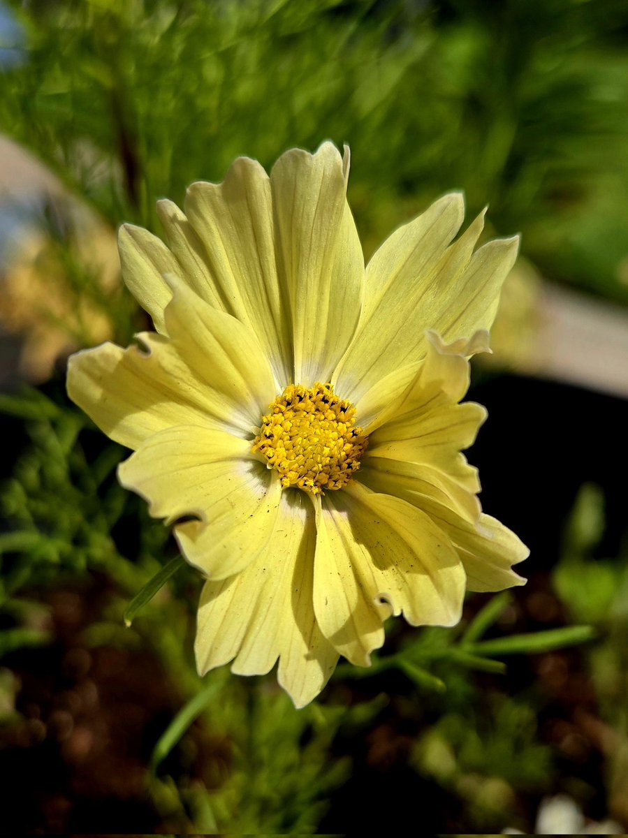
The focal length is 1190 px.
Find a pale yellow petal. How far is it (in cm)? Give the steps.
Location: (318, 256)
Edge pixels: (311, 154), (326, 380)
Size in the image = sqrt((326 - 311)^2 + (380 - 154)^2) = 226 px
True size: about 2.9 cm
Distance = focal length * true size / size in the image = 1190 * 2.9 / 226 = 15.3 cm
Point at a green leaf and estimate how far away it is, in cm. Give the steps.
Location: (534, 641)
Edge pixels: (465, 649), (594, 633)
Size in the image = sqrt((594 - 465)^2 + (649 - 633)^2) = 130 px
True size: about 1.9 cm
Distance = focal length * true size / size in the image = 1190 * 1.9 / 130 = 17.4 cm
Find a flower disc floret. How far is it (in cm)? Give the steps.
Location: (311, 438)
Edge pixels: (281, 394), (344, 485)
Size in the image = sqrt((344 - 281)^2 + (485 - 394)^2) = 111 px
True size: about 1.5 cm
Distance = focal length * true size / size in the image = 1190 * 1.5 / 111 = 16.1 cm
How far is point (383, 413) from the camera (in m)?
0.152
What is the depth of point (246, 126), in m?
0.231
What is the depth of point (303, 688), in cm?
13.7
